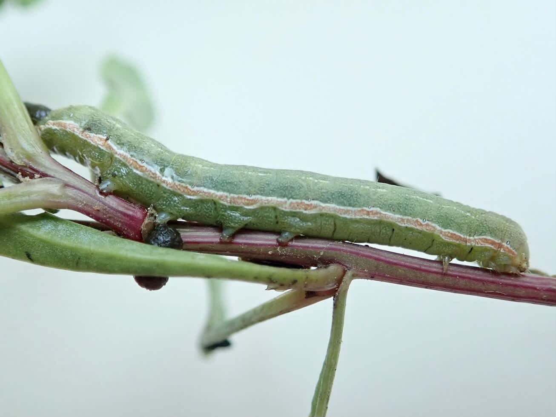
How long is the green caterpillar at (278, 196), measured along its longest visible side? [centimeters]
3.0 cm.
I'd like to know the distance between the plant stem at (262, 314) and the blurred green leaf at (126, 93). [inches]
0.9 in.
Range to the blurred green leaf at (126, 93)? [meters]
0.055 m.
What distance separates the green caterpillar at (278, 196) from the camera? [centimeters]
4.3 cm.
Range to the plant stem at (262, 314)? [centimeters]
4.2 cm.
